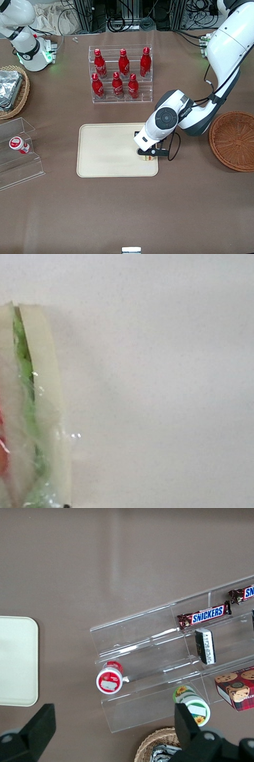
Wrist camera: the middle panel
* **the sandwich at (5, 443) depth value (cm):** 13.3
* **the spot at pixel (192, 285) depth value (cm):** 21.9
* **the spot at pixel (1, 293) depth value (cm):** 18.9
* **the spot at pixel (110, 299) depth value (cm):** 20.7
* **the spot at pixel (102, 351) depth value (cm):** 21.3
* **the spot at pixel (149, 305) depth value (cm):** 21.4
